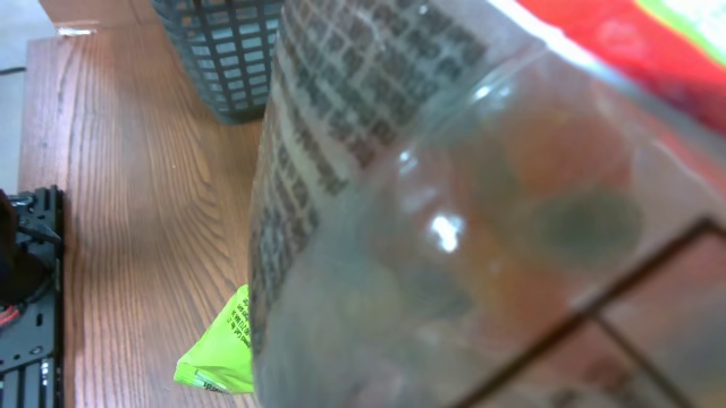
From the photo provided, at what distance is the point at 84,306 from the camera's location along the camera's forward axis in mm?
466

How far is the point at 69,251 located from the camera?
50.6 cm

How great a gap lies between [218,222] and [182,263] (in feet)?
0.250

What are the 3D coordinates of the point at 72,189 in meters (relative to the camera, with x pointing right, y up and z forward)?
(-0.442, 0.019, 0.560)

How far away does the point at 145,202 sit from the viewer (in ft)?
1.831

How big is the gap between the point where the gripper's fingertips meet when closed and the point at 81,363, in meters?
0.496

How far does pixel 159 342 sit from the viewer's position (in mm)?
450

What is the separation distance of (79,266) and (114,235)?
57 millimetres

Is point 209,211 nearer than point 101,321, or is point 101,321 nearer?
point 101,321

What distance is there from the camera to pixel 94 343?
0.444 meters

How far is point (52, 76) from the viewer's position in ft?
2.272

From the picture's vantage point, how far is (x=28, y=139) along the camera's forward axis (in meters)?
0.606

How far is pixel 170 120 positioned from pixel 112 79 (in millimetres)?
171

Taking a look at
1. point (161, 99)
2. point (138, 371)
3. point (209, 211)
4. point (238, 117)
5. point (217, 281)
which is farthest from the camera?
point (161, 99)

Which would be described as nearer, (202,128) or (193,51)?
(193,51)

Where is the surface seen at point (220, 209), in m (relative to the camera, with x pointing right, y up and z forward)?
(-0.212, -0.010, 0.561)

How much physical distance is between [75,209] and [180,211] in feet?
0.503

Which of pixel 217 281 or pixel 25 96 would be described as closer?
pixel 217 281

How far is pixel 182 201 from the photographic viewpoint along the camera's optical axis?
56.3cm

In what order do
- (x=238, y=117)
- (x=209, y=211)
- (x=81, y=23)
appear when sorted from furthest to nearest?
(x=81, y=23), (x=238, y=117), (x=209, y=211)

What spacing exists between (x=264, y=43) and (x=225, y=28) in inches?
2.26

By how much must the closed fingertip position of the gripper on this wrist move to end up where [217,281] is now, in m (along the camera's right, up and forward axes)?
(-0.194, -0.073, 0.403)

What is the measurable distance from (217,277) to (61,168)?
0.330 meters

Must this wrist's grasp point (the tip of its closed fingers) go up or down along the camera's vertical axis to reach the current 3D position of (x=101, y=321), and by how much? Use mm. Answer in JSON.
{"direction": "down", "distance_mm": 115}

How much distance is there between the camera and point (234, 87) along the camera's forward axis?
0.564 m

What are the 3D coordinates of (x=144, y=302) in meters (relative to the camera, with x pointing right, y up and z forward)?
(-0.280, -0.130, 0.476)
